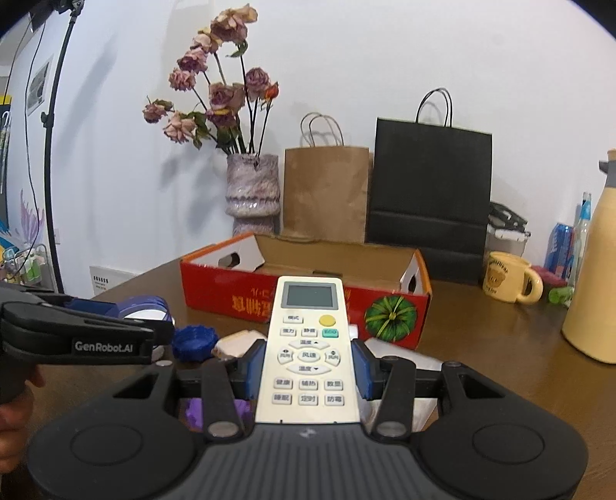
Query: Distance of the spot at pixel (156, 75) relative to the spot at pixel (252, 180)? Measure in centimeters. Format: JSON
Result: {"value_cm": 62.7}
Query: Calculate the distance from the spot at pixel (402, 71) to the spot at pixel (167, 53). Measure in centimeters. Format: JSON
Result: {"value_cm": 76.9}
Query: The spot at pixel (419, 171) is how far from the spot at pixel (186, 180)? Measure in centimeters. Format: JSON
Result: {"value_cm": 66.8}
